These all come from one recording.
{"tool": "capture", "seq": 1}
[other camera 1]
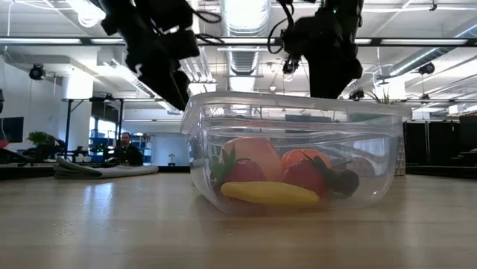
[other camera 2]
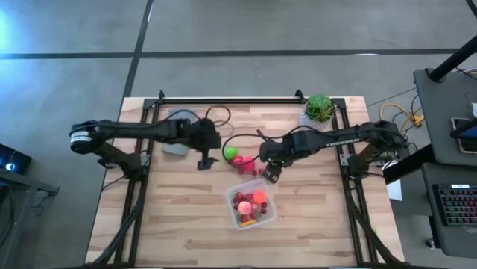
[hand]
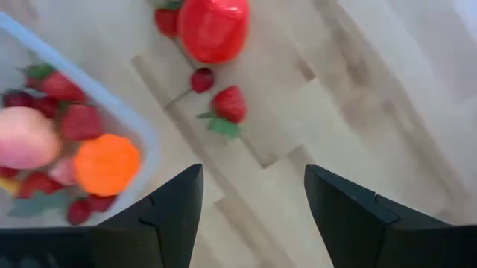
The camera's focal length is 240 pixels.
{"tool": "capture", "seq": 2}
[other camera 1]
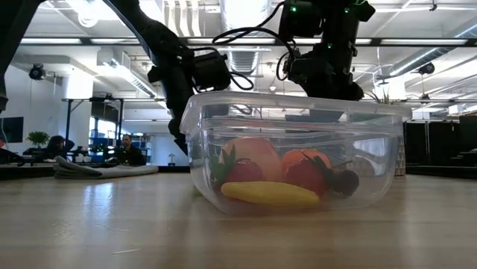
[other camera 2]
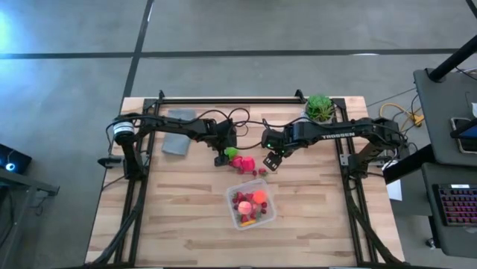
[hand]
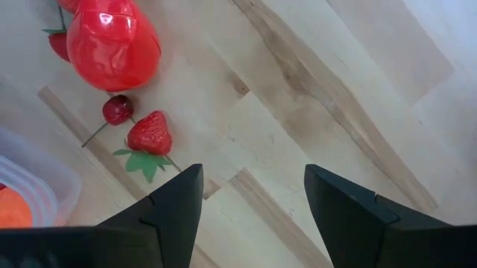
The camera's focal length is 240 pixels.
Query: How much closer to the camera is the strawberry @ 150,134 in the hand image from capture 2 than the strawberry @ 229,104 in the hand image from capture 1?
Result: 1.1 inches
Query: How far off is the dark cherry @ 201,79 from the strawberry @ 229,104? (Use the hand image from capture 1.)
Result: 1.3 inches
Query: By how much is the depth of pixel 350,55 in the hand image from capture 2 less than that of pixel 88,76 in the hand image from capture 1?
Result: 1.4 inches
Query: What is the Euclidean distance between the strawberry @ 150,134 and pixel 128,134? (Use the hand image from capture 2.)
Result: 0.6 inches
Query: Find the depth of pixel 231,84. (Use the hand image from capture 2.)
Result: 7.6 inches
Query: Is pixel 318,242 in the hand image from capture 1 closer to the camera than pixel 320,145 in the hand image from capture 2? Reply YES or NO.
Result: NO
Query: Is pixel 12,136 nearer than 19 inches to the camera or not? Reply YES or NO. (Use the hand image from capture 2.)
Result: YES
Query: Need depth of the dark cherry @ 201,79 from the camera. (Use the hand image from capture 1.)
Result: 8.1 inches
